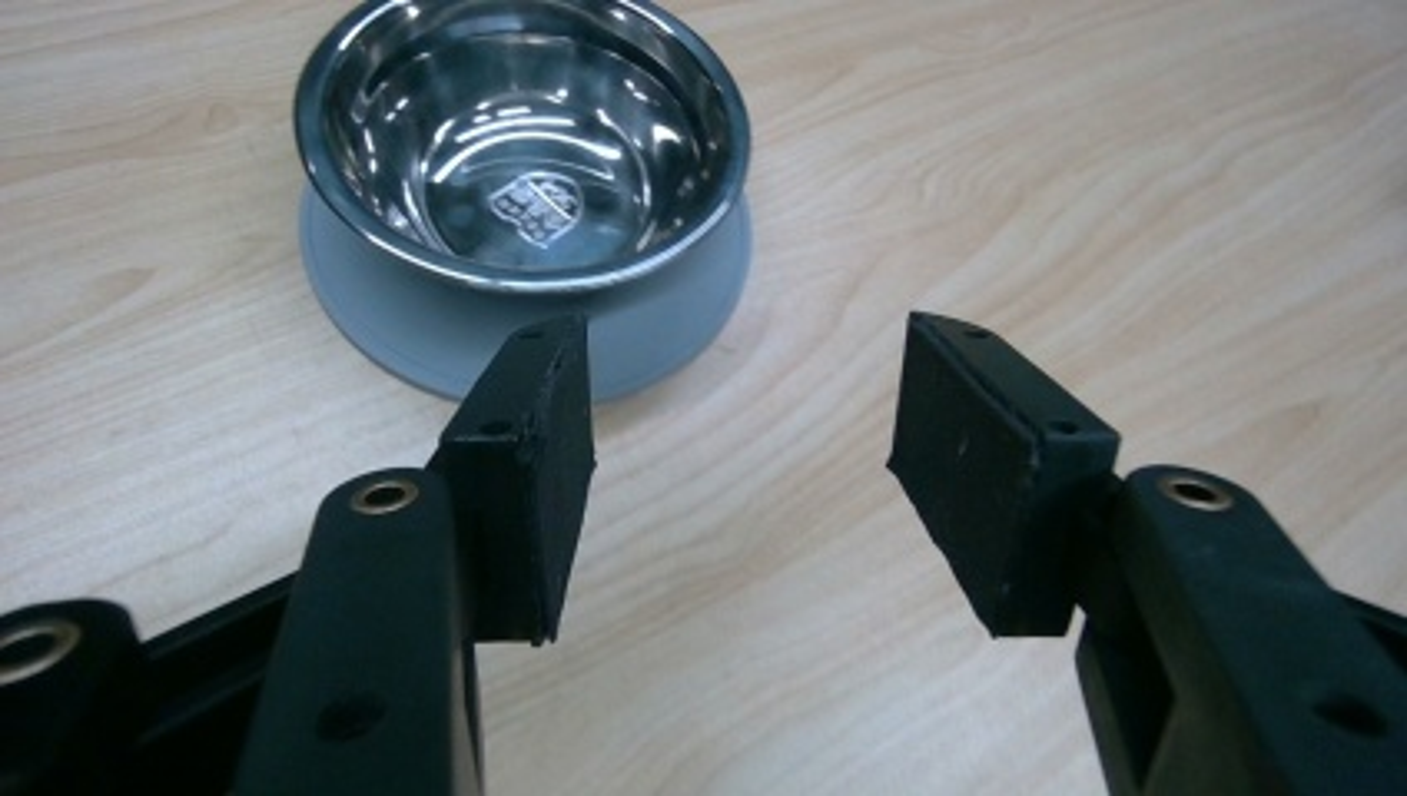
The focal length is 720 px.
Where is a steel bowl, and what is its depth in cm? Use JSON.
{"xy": [519, 131], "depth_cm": 27.4}
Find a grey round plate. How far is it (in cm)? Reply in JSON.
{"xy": [423, 323], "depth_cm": 23.7}
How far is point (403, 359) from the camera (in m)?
0.23
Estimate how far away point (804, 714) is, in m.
0.21
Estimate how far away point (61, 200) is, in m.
0.24
